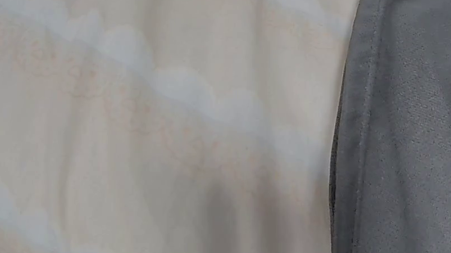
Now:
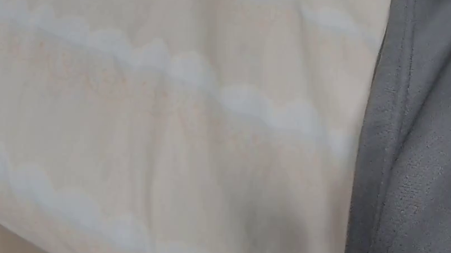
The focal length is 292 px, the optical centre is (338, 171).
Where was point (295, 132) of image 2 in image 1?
[233, 126]
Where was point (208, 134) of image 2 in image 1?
[132, 123]
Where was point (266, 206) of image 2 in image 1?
[191, 212]
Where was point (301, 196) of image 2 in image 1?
[233, 202]
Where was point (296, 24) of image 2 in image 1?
[253, 3]
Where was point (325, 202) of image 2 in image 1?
[261, 210]
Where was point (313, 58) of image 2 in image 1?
[266, 42]
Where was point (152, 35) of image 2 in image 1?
[90, 6]
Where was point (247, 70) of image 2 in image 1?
[188, 51]
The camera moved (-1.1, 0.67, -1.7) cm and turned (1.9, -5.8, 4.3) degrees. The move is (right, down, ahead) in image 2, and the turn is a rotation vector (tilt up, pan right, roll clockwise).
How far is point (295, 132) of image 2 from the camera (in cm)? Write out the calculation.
Same point in image 1: (233, 126)
Lens distortion: small
Corrected for the turn = (233, 126) rotated by (-1.9, 5.8, -4.3) degrees = (263, 144)
Disparity in x = 263 - 295 = -32 px
Pixels from centre = 263 - 338 = -75 px
Depth = (focal length × move right - pixels from centre × move ahead) / disparity = (292 × (-1.1) - (-75) × (-1.7)) / (-32) = (-321.2 - 127.5) / (-32) = -448.7 / (-32) = 14.0 cm
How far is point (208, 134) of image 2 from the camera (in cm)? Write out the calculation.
Same point in image 1: (132, 123)
Lens distortion: too large to triangulate
Depth ≈ 11.7 cm
